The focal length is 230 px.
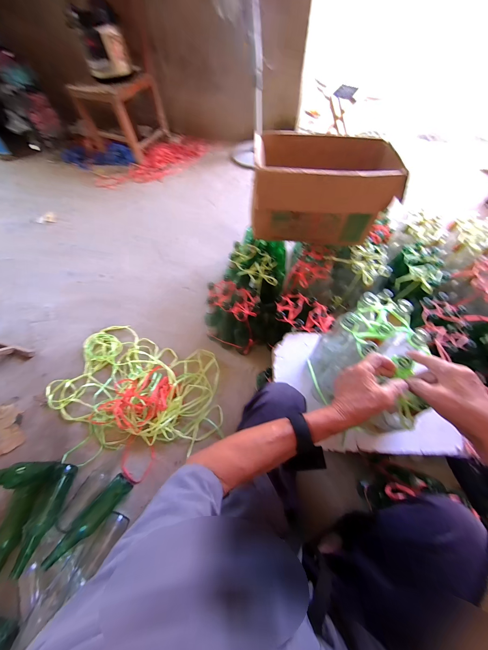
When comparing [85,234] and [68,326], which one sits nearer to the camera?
[68,326]

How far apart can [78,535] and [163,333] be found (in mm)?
691

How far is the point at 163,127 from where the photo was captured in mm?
1711

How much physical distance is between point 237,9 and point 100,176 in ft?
3.96

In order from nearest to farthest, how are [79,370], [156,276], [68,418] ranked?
[68,418] < [79,370] < [156,276]

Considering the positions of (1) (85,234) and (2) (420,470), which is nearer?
(2) (420,470)

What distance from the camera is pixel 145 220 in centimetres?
144.4

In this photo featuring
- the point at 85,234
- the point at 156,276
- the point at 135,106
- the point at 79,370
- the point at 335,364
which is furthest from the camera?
the point at 135,106

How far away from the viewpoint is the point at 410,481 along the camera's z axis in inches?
23.16

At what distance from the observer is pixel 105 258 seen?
1.30 meters

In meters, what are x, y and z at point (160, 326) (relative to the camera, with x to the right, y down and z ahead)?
(-0.384, 0.005, 1.054)

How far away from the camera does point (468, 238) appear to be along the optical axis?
90.0 cm

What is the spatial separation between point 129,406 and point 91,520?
319mm

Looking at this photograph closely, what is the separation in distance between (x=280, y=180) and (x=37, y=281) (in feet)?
4.25

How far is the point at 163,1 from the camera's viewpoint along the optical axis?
1264 mm

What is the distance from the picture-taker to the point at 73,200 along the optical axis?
1.56 meters

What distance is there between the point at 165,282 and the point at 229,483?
1063 millimetres

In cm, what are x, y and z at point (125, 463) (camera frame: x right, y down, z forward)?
(-40.5, 47.5, 78.5)

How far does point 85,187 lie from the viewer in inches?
62.98

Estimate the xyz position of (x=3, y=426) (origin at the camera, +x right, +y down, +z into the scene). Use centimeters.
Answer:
(-92.3, 39.0, 87.8)

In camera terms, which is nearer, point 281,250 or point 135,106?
point 281,250

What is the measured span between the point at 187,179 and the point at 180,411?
60.98 inches

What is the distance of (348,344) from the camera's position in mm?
502
